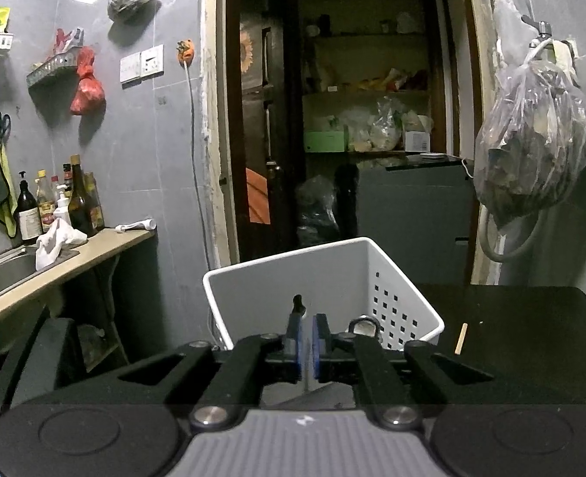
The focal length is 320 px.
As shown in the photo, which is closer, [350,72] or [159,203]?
[159,203]

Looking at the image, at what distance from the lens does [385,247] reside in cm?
116.1

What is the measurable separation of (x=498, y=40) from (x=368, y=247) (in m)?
0.680

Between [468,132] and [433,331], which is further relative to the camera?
[468,132]

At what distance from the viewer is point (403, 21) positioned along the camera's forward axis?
5.161ft

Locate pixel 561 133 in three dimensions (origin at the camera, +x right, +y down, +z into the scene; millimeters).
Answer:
(391, -157, 332)

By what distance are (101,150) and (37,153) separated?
1.129 ft

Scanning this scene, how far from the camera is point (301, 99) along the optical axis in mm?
1833

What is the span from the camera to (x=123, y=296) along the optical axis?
1.075 meters

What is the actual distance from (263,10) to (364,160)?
41.85 inches

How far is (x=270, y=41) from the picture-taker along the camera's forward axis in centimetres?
140.6

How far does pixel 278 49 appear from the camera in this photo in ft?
4.622

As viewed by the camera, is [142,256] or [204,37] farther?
[142,256]

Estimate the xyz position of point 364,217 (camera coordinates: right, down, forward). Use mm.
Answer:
(259, -75, 1150)

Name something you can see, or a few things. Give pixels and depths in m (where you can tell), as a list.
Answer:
- plastic bag (532, 146): 0.363 m
- single chopstick (461, 338): 0.359 m
- sink counter (41, 272): 0.625 m
- black table (541, 333): 0.337 m
- dark ringed handle (365, 327)
- holder (324, 290): 0.217 m

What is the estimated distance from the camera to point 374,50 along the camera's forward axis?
1.705m

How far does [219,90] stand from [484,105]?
0.688m

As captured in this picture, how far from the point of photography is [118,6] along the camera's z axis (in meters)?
0.665
